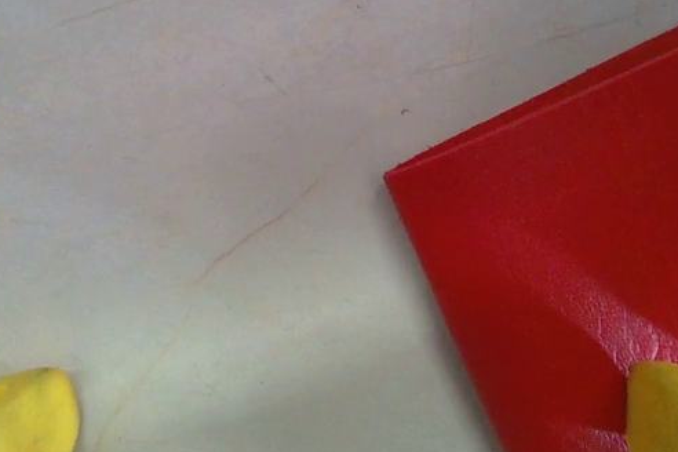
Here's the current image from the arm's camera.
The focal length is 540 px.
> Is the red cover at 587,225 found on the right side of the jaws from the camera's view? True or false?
True.
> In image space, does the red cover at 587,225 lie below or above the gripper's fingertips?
Above.
